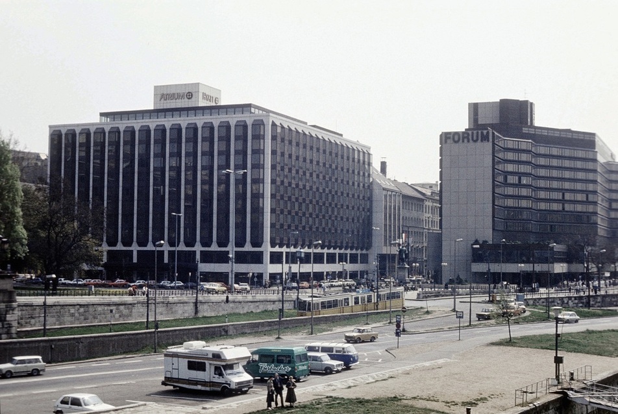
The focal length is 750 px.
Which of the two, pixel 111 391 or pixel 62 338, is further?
pixel 62 338

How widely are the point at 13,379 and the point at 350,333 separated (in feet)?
110

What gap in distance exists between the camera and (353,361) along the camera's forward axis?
5516cm

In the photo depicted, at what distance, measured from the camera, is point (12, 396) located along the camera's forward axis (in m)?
42.1

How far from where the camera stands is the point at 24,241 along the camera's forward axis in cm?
7706

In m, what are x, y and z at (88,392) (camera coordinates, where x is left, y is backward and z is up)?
(12.52, -42.66, -10.57)

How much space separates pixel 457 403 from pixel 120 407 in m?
18.0

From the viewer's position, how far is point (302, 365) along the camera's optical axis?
48.5 metres

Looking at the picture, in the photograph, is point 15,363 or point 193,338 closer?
point 15,363

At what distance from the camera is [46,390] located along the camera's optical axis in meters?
44.1

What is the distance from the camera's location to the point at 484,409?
132 feet

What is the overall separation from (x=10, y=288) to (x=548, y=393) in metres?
43.5

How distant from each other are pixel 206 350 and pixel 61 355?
21.6 m

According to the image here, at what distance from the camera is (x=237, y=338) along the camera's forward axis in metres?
75.2

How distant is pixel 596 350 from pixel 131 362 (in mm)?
40440

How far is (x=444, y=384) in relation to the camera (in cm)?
4734

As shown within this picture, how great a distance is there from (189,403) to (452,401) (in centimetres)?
1453

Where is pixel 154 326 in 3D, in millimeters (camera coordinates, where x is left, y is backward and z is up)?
(15715, -76188, -12091)

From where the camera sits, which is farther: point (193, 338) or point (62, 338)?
point (193, 338)

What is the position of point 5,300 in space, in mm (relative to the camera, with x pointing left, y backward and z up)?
(25144, -62188, -7772)

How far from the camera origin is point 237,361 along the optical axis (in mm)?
43781

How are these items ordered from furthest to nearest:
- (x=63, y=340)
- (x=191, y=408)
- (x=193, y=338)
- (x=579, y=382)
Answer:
(x=193, y=338) > (x=63, y=340) > (x=579, y=382) > (x=191, y=408)

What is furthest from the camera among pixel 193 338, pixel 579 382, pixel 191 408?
pixel 193 338
